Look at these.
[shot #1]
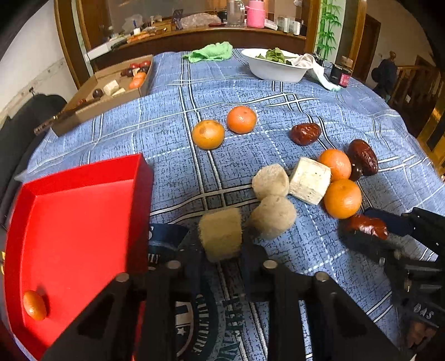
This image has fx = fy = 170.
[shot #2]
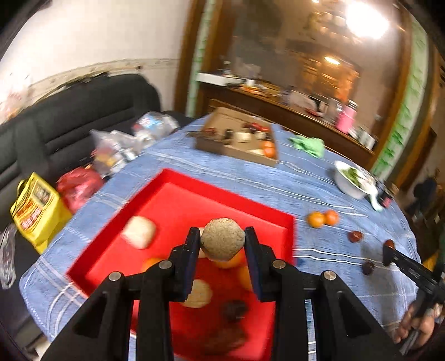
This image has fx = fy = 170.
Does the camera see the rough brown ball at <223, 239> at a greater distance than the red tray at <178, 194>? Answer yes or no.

No

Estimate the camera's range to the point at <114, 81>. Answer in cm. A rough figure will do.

77

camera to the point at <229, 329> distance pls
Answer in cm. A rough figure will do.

13

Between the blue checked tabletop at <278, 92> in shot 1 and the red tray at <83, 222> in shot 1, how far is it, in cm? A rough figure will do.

32

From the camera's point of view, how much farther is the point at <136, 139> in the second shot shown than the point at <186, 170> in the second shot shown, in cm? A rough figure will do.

46

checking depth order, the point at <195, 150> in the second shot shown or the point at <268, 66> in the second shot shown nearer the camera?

point at <195, 150> in the second shot shown

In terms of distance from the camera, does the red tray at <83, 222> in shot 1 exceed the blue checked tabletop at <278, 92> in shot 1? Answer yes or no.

No

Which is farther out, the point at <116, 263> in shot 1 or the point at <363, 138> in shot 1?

point at <363, 138> in shot 1

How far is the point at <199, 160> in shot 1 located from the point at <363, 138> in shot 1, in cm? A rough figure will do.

24

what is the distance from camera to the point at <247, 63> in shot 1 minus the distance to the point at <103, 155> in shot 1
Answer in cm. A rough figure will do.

18

